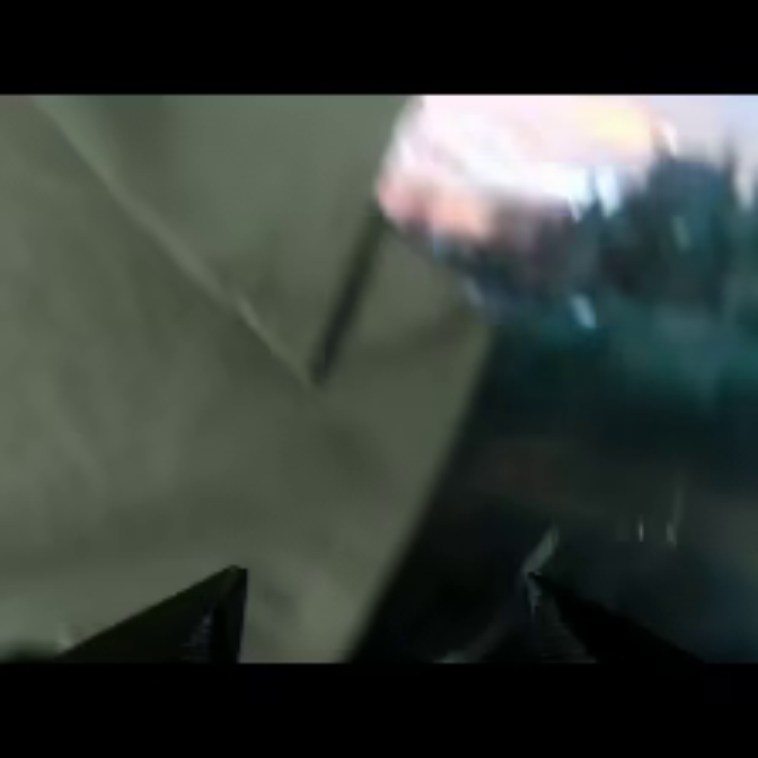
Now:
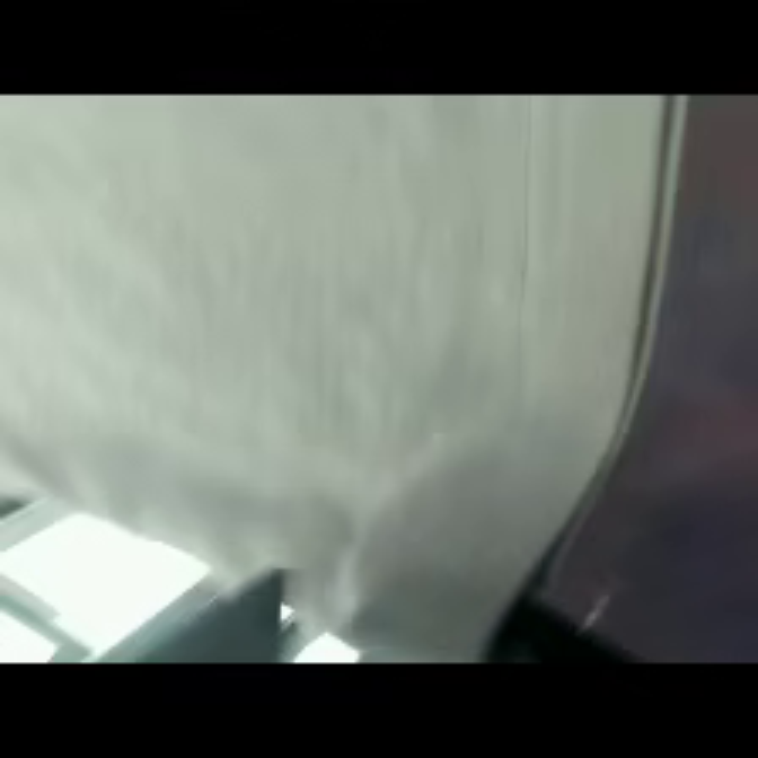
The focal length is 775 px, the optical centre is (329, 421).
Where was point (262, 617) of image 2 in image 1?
on the gripper
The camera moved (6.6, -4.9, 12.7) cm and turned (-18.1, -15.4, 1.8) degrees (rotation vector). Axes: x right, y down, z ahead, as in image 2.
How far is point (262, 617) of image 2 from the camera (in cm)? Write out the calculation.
Match in image 1: it moves with the camera, so can't triangulate
Estimated depth ≈ 13.7 cm
